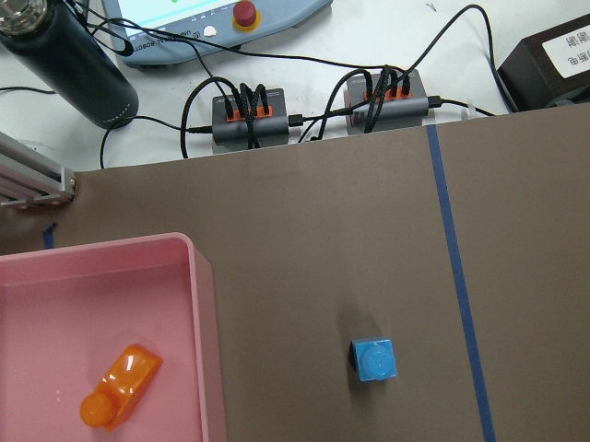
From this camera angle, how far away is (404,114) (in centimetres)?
52.9

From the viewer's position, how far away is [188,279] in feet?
1.375

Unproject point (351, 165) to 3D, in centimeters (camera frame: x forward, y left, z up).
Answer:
(43.9, -5.7, 5.6)

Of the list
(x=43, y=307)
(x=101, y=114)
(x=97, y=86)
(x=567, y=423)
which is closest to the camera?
(x=567, y=423)

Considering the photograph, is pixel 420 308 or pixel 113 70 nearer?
pixel 420 308

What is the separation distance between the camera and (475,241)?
0.420 meters

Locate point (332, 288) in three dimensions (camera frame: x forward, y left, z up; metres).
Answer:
(0.415, -0.035, -0.067)

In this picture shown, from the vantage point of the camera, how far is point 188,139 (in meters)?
0.562

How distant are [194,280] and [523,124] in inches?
14.33

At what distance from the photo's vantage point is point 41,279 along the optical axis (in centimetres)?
41.8

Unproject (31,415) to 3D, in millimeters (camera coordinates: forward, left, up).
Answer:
(398, 248, -184)

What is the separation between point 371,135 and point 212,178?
0.560ft

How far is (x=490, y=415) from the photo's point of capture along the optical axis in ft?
1.272

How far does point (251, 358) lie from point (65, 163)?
0.371 m

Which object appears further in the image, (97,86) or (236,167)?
(97,86)

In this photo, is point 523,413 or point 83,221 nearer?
point 523,413

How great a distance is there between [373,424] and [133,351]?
22.9cm

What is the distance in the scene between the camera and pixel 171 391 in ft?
1.309

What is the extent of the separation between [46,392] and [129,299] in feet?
0.373

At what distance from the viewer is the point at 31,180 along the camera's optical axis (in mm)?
377

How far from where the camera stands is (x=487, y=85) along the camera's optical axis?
0.563 m

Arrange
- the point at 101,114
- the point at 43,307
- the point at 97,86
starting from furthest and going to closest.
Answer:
1. the point at 101,114
2. the point at 97,86
3. the point at 43,307

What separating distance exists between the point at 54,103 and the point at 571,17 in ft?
2.354
